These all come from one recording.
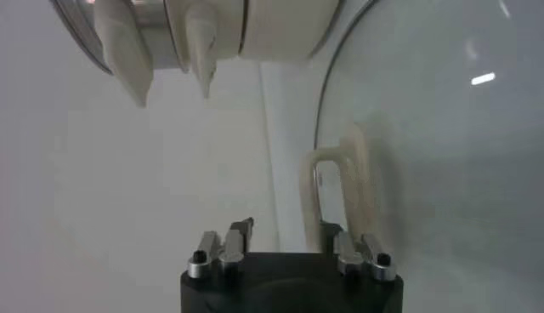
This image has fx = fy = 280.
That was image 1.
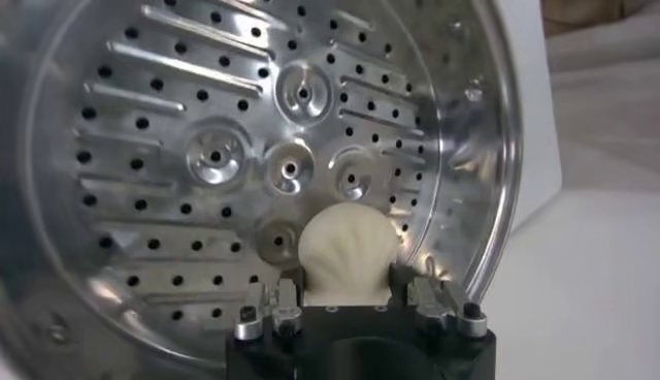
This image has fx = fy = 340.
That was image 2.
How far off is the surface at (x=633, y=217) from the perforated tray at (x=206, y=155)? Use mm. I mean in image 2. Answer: 681
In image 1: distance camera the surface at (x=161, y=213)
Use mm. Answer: 567
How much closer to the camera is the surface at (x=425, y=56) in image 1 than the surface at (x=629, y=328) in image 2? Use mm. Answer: 243
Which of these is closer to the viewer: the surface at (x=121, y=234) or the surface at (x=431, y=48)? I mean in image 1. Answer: surface at (x=431, y=48)
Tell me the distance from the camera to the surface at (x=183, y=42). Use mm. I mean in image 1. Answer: 227
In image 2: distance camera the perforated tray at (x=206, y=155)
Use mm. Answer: 210
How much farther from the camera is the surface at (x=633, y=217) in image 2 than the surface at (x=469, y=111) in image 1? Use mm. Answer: 414
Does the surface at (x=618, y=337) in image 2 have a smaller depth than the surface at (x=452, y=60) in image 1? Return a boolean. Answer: false
